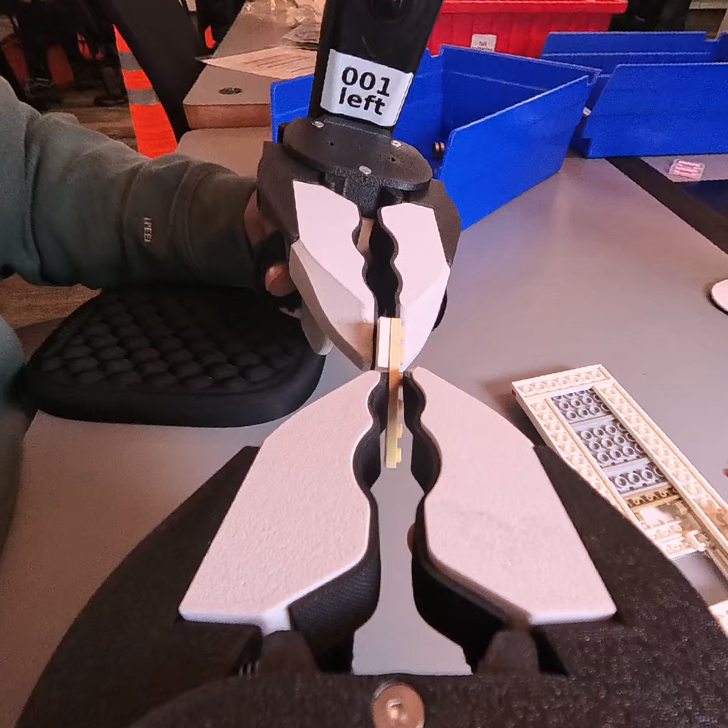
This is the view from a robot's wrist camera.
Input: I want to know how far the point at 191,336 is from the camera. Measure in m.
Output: 0.305 meters
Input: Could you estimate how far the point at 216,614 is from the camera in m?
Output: 0.062 meters
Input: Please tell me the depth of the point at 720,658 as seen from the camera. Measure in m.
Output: 0.051 meters
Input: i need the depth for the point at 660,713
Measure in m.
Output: 0.047 meters
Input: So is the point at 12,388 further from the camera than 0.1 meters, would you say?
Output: Yes
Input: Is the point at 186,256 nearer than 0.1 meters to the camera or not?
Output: No
